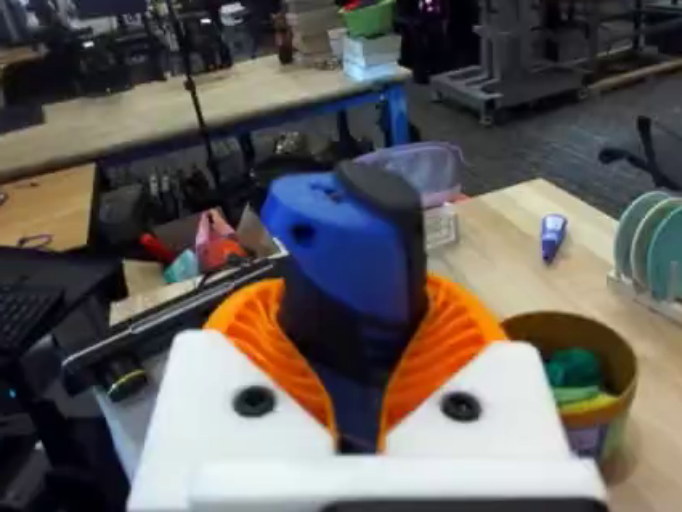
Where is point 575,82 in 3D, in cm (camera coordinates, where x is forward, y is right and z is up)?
(374.3, 150.7, 111.7)

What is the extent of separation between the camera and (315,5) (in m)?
2.346

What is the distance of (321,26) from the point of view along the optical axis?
2395 mm

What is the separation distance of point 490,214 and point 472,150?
248.5 cm

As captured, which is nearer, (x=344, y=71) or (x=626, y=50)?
(x=344, y=71)

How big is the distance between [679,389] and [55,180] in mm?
1634

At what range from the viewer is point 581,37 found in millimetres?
4076

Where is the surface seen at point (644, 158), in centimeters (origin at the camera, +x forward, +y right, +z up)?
(176.3, 91.7, 29.7)

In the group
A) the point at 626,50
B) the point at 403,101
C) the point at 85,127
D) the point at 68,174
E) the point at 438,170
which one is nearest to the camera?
the point at 438,170

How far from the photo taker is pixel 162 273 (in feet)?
3.574

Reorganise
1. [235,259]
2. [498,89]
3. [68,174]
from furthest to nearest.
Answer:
[498,89] > [68,174] > [235,259]

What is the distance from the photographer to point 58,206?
1.524 meters

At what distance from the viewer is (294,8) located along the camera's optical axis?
91.75 inches

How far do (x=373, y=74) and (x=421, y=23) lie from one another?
236.3 cm

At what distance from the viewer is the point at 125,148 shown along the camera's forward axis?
190.6 cm

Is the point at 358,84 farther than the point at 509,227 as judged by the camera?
Yes

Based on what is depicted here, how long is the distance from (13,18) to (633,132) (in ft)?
12.858

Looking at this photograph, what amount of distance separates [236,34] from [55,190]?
80.61 inches

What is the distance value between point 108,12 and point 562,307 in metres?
2.847

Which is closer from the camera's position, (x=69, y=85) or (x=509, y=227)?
(x=509, y=227)

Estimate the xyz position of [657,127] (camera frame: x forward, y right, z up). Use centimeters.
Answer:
(171.2, 92.9, 37.8)

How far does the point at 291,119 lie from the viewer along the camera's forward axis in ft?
7.028

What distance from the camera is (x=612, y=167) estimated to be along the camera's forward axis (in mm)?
2874
